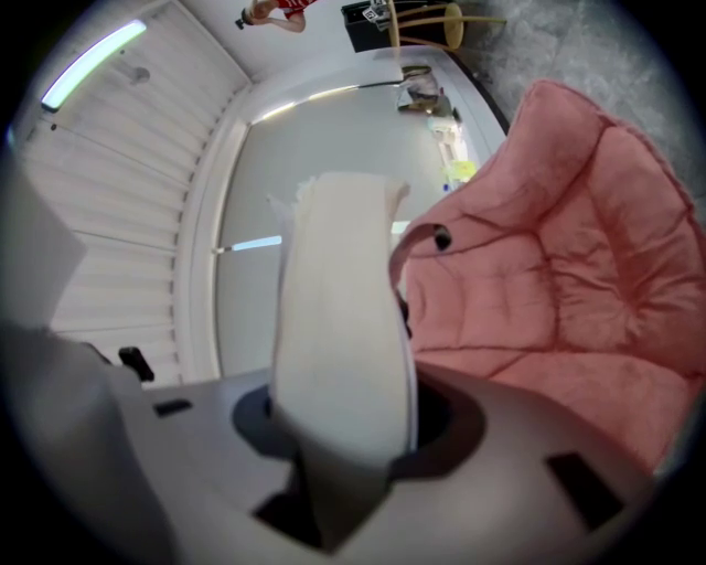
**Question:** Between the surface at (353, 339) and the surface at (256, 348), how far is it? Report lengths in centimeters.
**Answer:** 145.6 cm.

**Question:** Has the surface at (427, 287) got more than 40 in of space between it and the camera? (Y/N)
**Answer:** N.

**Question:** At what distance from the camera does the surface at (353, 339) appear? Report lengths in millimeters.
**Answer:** 66 mm.

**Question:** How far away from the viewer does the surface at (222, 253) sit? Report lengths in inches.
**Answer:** 52.1 in.

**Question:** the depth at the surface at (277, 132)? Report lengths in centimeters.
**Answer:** 130.4 cm.

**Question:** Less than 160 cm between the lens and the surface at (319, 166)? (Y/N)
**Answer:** Y.

